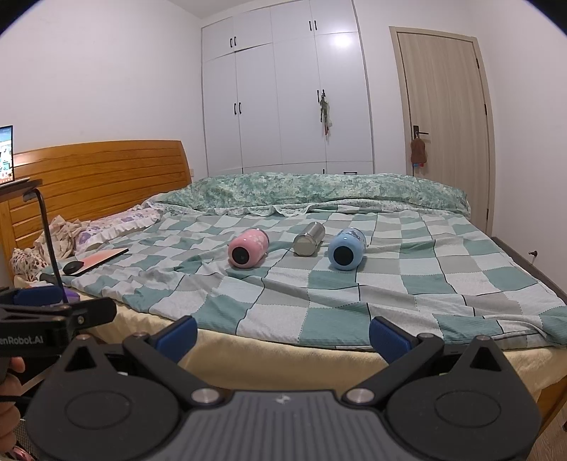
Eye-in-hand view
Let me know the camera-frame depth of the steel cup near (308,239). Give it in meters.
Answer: about 0.684m
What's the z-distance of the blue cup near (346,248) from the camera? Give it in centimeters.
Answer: about 55.8cm
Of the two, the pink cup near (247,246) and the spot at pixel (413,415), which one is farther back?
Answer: the pink cup near (247,246)
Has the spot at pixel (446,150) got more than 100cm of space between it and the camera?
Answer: yep
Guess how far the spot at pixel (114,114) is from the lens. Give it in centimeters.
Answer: about 141.1cm
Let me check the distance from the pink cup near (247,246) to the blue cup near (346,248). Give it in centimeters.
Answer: about 22.6cm
